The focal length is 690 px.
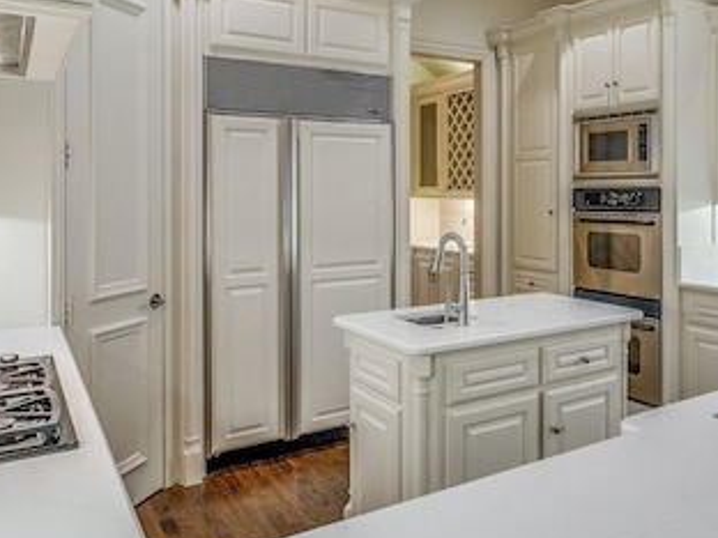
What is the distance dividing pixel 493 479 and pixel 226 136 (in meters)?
2.51

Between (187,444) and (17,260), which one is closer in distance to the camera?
(17,260)

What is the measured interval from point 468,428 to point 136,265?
63.2 inches

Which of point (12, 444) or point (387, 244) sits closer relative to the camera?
point (12, 444)

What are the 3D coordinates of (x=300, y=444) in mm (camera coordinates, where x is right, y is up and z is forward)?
(-271, -887, 3694)

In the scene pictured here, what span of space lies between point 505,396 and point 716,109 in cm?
227

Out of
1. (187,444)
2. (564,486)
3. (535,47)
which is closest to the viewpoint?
(564,486)

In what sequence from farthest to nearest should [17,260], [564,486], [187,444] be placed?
1. [187,444]
2. [17,260]
3. [564,486]

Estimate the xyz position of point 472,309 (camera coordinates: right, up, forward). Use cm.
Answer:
(48, -16, 282)

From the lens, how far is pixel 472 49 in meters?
4.50

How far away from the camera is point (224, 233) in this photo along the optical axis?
133 inches

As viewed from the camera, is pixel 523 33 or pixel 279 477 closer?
pixel 279 477

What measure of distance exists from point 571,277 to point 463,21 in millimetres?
1846

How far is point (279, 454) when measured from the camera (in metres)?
3.64

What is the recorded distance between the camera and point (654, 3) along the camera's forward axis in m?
3.46

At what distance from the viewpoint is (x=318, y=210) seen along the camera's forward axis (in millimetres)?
3555

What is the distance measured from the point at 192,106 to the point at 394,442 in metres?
1.82

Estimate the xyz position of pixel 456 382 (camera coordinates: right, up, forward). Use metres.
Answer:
(0.33, -0.36, 2.24)

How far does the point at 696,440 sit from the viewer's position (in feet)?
4.24

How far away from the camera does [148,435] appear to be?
10.5 ft

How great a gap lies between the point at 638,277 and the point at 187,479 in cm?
249

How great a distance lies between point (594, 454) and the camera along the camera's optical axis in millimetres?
1281

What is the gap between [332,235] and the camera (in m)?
3.60
